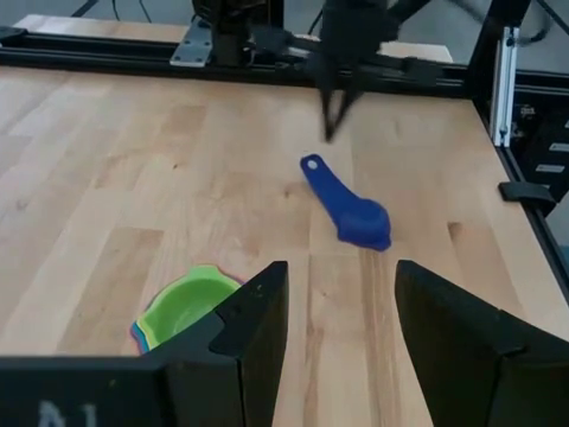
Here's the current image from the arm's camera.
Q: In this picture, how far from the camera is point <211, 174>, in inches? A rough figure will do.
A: 17 in
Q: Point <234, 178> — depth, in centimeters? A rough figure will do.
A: 42 cm
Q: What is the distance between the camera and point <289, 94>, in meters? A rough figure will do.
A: 0.54 m
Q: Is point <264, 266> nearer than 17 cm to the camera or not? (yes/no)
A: no
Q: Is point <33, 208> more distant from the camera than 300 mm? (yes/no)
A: yes
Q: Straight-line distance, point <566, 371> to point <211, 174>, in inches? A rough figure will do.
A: 16 in
